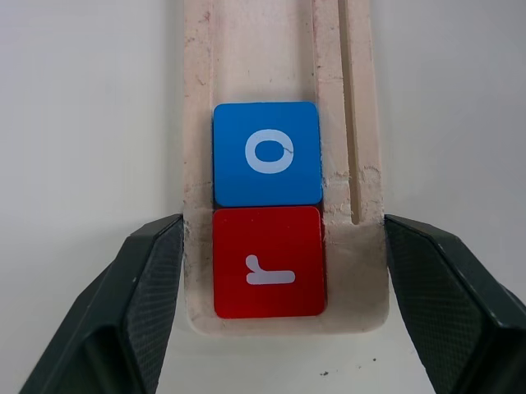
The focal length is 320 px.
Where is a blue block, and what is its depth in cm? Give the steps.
Position in the image: (267, 153)
Endpoints: (214, 155), (320, 152)
Apparent size = sqrt((320 - 214)^2 + (155 - 152)^2) = 106 px
True size ≈ 3.2 cm
Depth = focal length * true size / apparent size = 320 * 3.2 / 106 = 9.7 cm
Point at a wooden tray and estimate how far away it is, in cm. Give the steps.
Position in the image: (252, 49)
Endpoints: (184, 167), (379, 166)
Apparent size = sqrt((379 - 184)^2 + (167 - 166)^2) = 195 px
True size ≈ 6.1 cm
Depth = focal length * true size / apparent size = 320 * 6.1 / 195 = 10.0 cm
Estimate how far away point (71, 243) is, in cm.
10.8
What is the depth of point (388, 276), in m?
0.096
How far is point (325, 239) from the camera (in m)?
0.097
